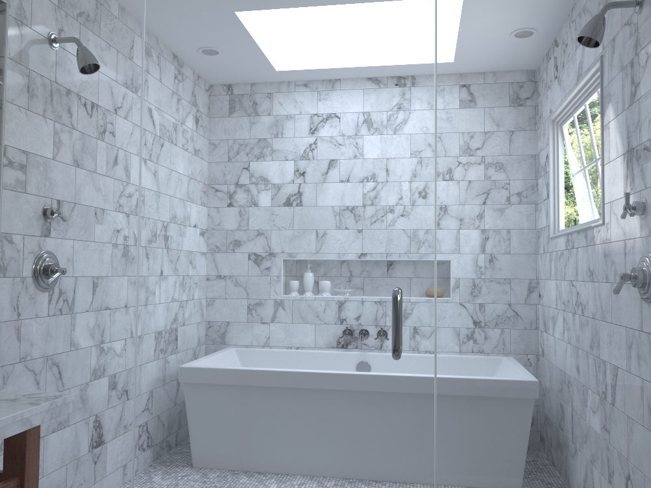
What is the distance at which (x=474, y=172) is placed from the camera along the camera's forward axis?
6.09 meters

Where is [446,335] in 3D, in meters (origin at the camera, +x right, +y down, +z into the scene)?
(1.14, 0.86, 5.43)

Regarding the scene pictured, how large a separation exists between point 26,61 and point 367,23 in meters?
3.56

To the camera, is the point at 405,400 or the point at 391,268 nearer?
the point at 405,400

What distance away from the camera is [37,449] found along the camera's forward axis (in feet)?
4.69

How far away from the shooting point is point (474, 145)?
6.20m

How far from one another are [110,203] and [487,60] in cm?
422

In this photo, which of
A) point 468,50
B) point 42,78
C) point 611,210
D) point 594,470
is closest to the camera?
point 594,470

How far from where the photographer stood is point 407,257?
5745 mm

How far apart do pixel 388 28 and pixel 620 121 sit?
2782 millimetres

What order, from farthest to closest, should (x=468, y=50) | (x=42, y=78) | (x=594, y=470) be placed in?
(x=468, y=50)
(x=42, y=78)
(x=594, y=470)

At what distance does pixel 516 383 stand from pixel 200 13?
4670 mm

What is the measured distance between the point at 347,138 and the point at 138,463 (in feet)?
12.5

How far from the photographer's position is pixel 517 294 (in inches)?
220

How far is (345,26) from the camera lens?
6570 mm

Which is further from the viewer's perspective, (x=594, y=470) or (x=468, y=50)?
(x=468, y=50)

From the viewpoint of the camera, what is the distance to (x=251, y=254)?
5.87 m

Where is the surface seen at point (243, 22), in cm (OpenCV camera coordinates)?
(-86, -231, 600)

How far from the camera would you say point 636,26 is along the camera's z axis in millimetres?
4991

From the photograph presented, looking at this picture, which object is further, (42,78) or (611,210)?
(42,78)

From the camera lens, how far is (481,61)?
250 inches

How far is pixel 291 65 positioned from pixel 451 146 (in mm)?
2002

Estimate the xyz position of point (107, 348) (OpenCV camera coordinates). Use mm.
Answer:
(-1725, 824, 4540)
